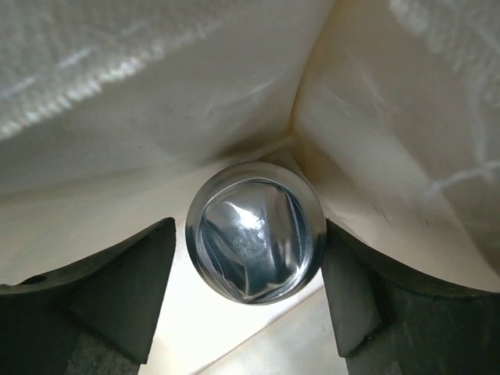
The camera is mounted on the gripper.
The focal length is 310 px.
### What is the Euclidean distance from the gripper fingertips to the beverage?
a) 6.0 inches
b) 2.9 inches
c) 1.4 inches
c

